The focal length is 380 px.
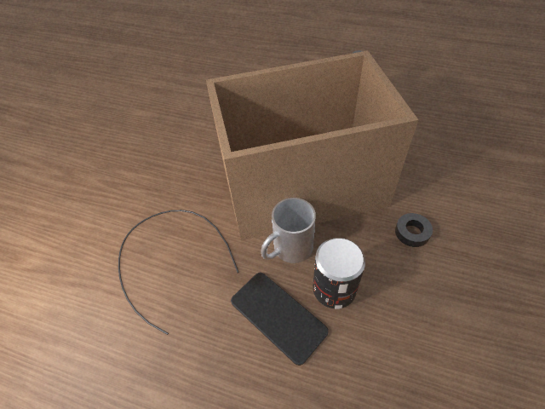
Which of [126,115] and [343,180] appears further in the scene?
[126,115]

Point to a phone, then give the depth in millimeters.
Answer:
(280, 318), 620 millimeters

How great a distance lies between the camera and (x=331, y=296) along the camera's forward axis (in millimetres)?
596

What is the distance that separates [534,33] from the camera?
3.629 feet

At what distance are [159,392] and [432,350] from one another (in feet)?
1.369

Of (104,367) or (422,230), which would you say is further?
(422,230)

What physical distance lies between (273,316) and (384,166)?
31.2 centimetres

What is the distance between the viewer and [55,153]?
0.890m

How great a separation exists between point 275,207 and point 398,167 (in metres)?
0.224

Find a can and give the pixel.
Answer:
[337,272]

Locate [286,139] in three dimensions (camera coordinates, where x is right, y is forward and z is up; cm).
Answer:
(3.0, 80.7, 13.8)

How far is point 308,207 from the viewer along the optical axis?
25.60 inches

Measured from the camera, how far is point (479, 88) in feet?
3.171

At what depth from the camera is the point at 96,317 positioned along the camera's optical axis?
0.644 metres

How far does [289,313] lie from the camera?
625 mm

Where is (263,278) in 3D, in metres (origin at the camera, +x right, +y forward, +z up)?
(-0.016, 0.665, -0.128)

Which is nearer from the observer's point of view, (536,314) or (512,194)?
(536,314)

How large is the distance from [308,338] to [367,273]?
0.158m

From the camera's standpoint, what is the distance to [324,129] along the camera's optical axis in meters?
0.810
